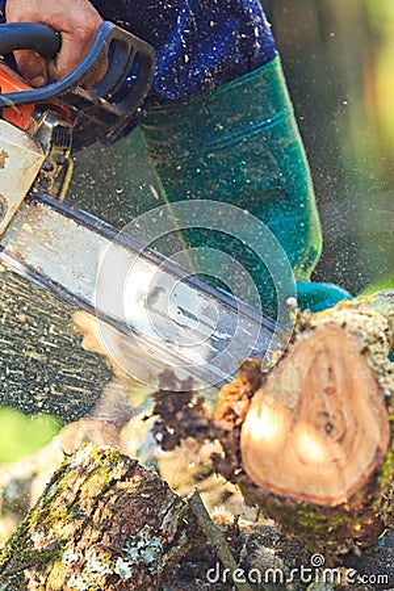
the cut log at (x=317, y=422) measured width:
19 cm
